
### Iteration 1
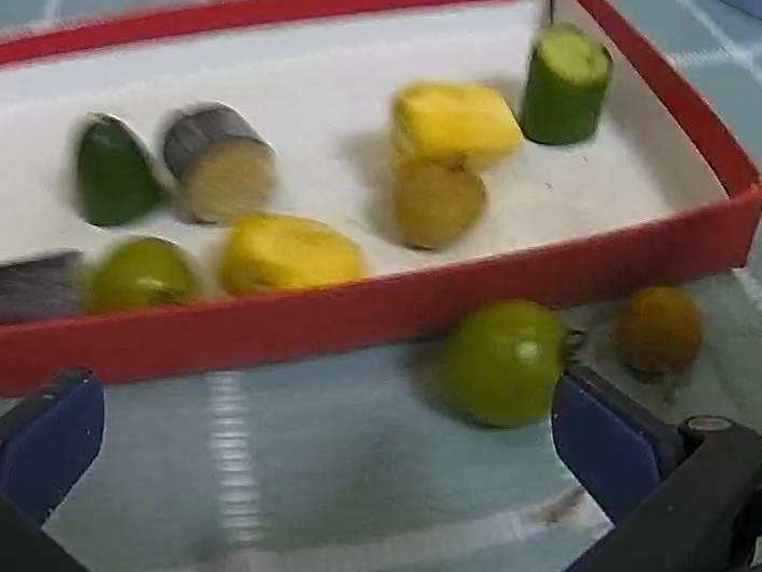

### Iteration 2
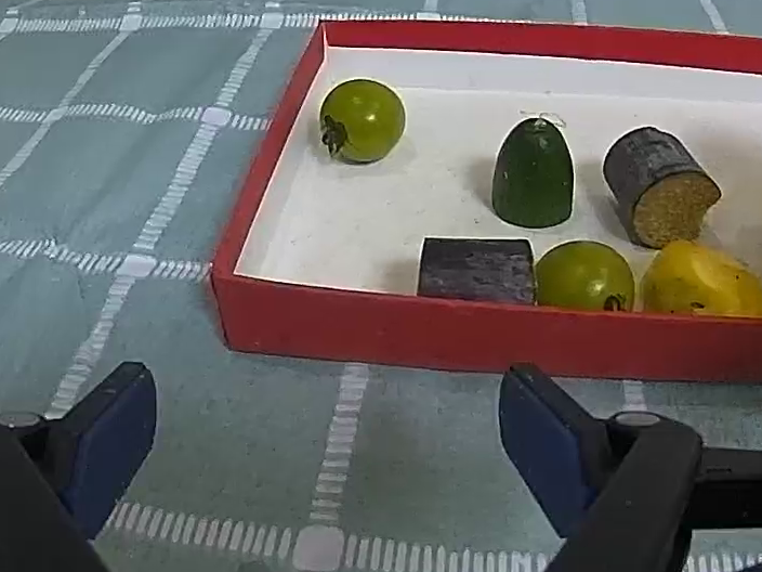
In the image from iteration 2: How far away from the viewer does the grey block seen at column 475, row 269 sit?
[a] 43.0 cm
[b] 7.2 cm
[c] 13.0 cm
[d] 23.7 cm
[d]
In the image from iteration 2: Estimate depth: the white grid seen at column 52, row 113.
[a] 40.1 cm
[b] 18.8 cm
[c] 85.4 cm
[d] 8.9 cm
[a]
